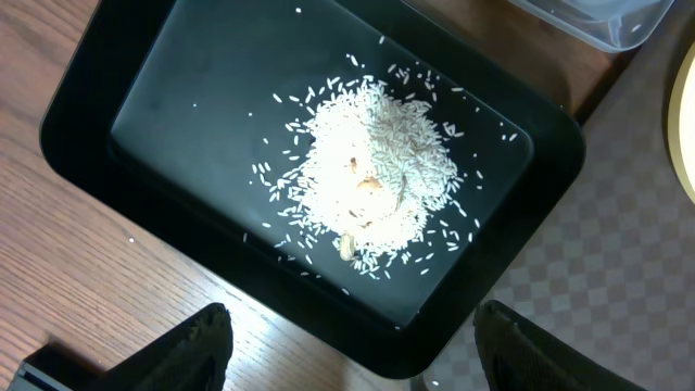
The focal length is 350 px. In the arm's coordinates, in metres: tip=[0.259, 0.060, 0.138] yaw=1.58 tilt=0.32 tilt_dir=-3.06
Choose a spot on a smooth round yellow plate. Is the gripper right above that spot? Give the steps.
Smooth round yellow plate: at (679, 98)
Spot straight below the gripper: (354, 220)
Error right in the image ≈ 0.196 m
Error up in the image ≈ 0.078 m
Image right, in the arm's axes = (cos(yaw), sin(yaw)) = (cos(1.58), sin(1.58)) = (-0.009, 1.000)
Image up, in the arm's axes = (-sin(yaw), cos(yaw)) = (-1.000, -0.009)
Move = error right · image right + error up · image up = 0.196 · (-0.009, 1.000) + 0.078 · (-1.000, -0.009) = (-0.080, 0.195) m
New position = tip + move = (0.259, 0.060) + (-0.080, 0.195) = (0.179, 0.255) m
Distance to move = √((-0.080)² + 0.195²) = 0.211 m
Lined up (within 0.02 m)? 0.211 ≥ 0.02, so no
